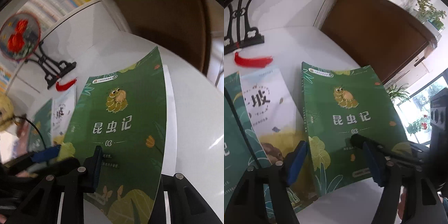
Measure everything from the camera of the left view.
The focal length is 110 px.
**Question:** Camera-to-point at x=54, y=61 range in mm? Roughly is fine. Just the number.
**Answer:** 299

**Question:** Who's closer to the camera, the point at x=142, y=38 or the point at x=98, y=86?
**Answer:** point at x=98, y=86

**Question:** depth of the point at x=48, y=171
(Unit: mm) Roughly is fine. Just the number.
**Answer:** 101

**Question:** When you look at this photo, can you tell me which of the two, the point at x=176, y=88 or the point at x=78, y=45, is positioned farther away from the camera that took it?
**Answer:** point at x=78, y=45

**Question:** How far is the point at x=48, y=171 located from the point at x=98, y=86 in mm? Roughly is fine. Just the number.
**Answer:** 160

